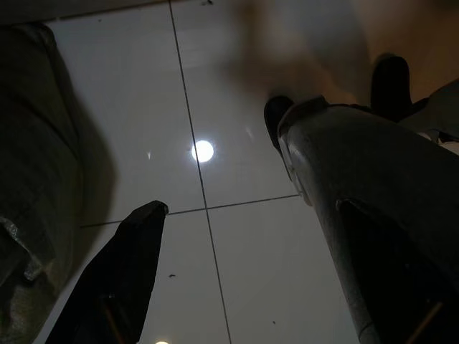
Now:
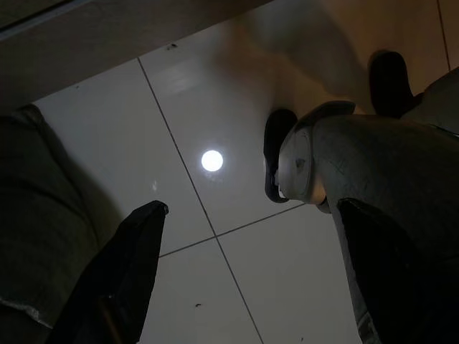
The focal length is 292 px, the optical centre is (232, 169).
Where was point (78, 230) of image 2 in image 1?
[70, 165]
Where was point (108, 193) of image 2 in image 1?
[106, 141]
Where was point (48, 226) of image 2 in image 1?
[42, 149]
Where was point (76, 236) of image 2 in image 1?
[67, 170]
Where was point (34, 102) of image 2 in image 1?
[49, 24]
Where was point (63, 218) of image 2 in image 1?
[58, 148]
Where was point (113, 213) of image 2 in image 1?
[107, 161]
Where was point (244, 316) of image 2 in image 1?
[215, 296]
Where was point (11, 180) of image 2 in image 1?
[14, 90]
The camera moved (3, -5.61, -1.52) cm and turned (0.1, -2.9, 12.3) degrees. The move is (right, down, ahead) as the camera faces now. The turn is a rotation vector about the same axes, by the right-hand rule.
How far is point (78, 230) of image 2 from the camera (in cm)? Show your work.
Match in image 1: (70, 165)
Lens distortion: small
Without the rotation = (70, 165) rotated by (-0.1, 2.9, -12.3) degrees = (92, 198)
Parallax in y = 198 − 230 = -32 px
Pixels from centre = 198 − 169 = 29 px
Depth = (focal length × move down − pixels from centre × move ahead) / parallax = (292 × (-5.61) − 29 × (-1.52)) / (-32) = (-1638.12 − (-44.08)) / (-32) = -1594.04 / (-32) = 49.8 cm
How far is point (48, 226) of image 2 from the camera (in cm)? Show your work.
Match in image 1: (42, 149)
Lens distortion: small
Without the rotation = (42, 149) rotated by (-0.1, 2.9, -12.3) degrees = (62, 188)
Parallax in y = 188 − 226 = -38 px
Pixels from centre = 188 − 169 = 19 px
Depth = (focal length × move down − pixels from centre × move ahead) / parallax = (292 × (-5.61) − 19 × (-1.52)) / (-38) = (-1638.12 − (-28.88)) / (-38) = -1609.24 / (-38) = 42.3 cm
